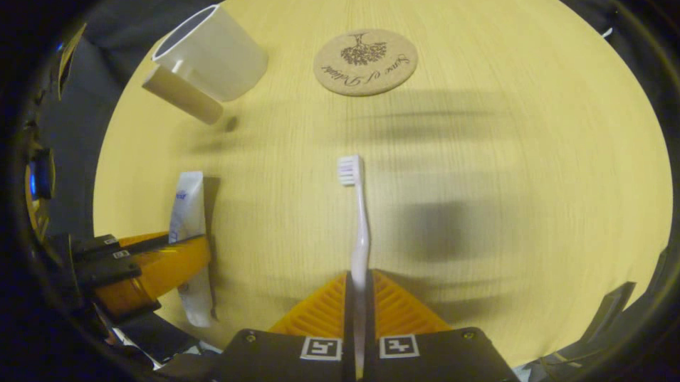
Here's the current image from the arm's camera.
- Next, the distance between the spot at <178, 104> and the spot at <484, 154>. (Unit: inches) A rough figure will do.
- 9 in.
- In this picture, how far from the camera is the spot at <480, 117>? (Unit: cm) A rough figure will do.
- 14 cm.
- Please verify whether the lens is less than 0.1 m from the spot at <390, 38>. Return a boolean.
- False
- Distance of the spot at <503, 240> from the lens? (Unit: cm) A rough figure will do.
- 13 cm.
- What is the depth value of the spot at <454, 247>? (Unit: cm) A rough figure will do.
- 14 cm.
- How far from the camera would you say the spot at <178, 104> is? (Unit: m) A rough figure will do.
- 0.12 m.
